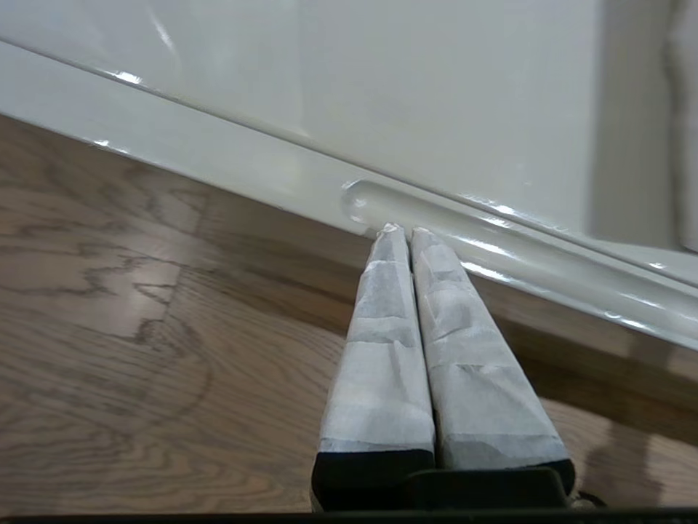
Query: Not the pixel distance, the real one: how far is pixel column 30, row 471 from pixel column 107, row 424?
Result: 11.7 cm
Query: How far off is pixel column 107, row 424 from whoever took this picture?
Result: I'd say 67.7 cm.
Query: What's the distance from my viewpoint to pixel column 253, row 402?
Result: 69.8 cm from the camera.
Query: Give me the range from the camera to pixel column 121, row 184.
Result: Approximately 71.6 cm.
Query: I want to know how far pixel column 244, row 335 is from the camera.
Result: Looks like 70.7 cm.
